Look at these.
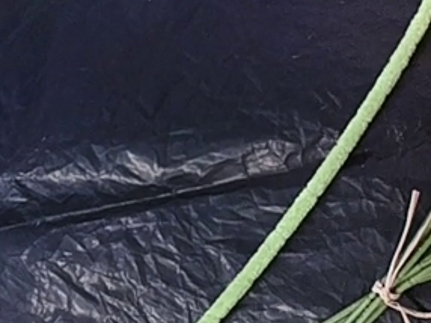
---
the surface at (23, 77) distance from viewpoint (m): 0.295
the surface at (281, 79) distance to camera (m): 0.230
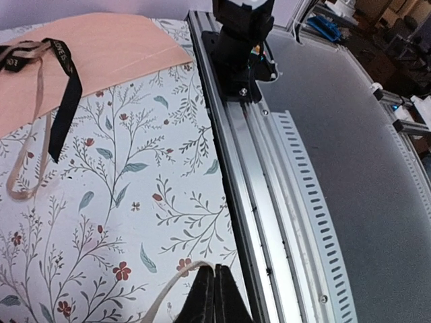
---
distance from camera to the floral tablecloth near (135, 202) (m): 0.230
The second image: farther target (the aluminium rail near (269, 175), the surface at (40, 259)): aluminium rail near (269, 175)
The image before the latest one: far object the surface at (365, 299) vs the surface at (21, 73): surface at (21, 73)
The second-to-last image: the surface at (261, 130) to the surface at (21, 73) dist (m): 0.160
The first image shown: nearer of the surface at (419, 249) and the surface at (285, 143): surface at (419, 249)
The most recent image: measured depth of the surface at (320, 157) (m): 0.333
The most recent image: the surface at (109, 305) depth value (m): 0.170
